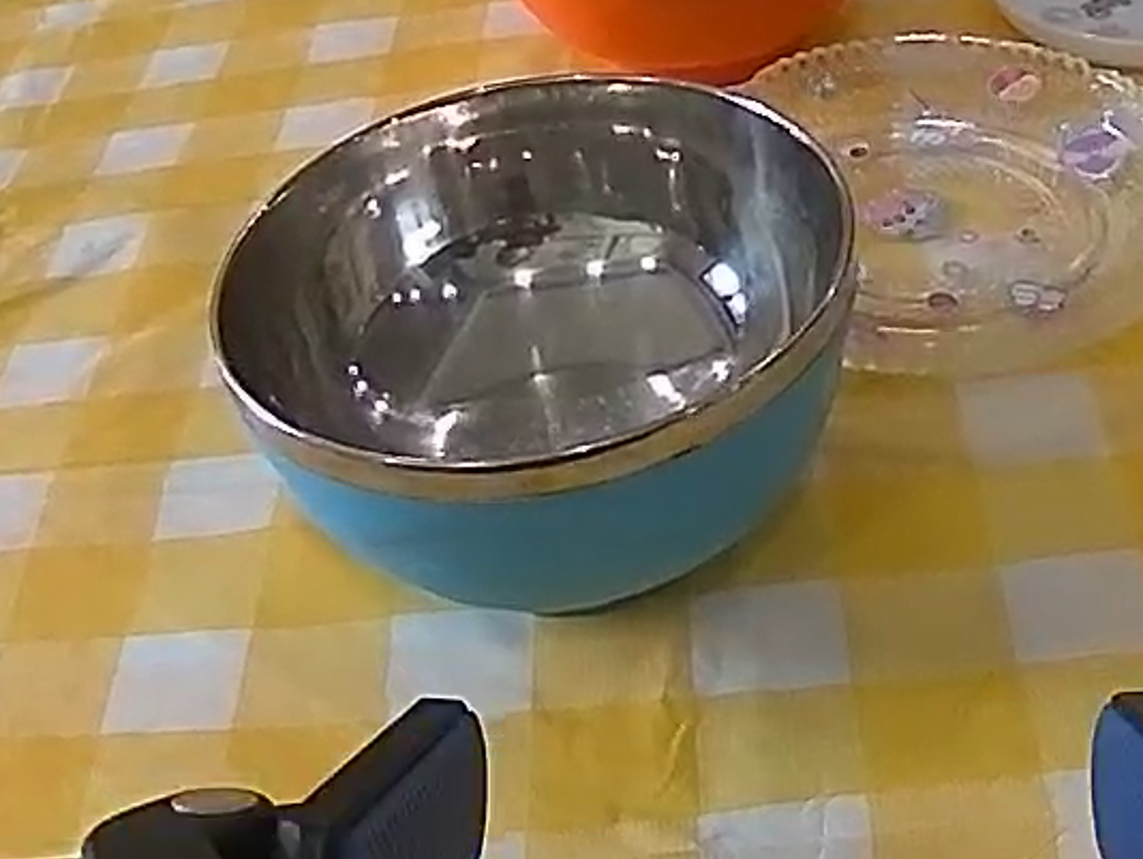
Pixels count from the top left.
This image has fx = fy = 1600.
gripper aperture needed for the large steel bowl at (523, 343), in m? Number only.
0.120
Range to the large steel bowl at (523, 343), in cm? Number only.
33.1
